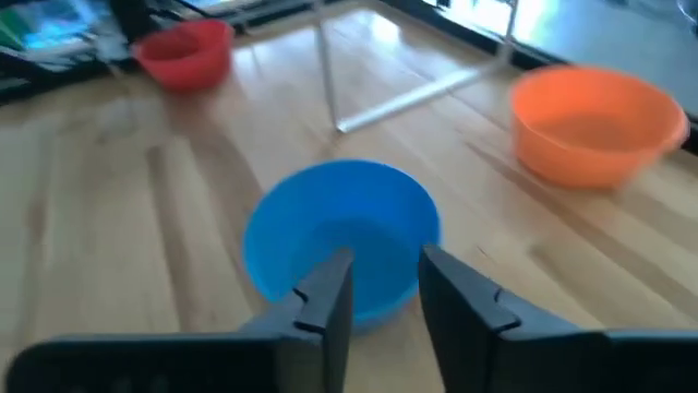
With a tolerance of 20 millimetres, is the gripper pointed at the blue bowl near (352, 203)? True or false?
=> False
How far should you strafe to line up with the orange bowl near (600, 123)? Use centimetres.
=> 20.2 centimetres to the right
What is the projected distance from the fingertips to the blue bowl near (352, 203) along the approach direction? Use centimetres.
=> Around 15.9 centimetres
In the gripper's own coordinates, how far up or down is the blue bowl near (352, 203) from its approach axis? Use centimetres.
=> 4.3 centimetres down
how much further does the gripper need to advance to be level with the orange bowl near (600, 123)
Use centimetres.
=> Around 22.2 centimetres
